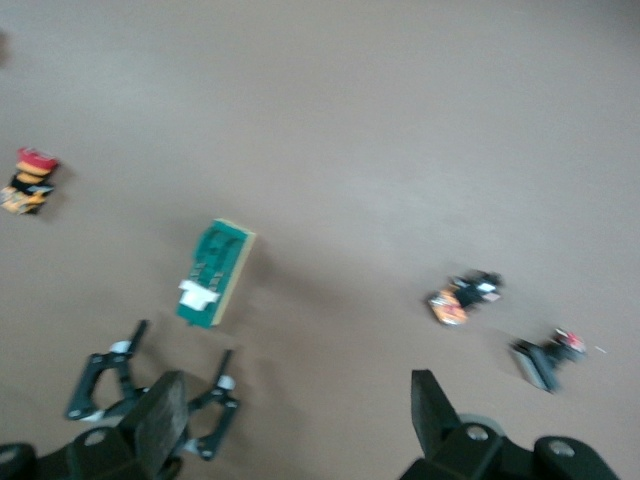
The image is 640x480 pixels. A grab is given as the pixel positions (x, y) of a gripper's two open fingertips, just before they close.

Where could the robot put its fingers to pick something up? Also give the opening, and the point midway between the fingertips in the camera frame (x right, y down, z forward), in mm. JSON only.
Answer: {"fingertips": [[184, 389], [254, 417]], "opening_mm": 89, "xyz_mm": [-122, 190, 453]}

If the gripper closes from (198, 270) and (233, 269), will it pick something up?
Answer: No

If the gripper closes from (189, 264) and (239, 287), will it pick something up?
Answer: Yes

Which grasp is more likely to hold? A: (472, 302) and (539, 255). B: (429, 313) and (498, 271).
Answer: B

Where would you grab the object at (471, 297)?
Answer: [[447, 268], [471, 324]]

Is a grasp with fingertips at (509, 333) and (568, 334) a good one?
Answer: No

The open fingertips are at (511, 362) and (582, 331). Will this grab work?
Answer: Yes

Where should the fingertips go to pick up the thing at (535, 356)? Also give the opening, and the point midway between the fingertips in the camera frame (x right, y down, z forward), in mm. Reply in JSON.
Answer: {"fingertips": [[517, 376], [575, 326]], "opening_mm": 81, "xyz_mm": [243, 120, 417]}

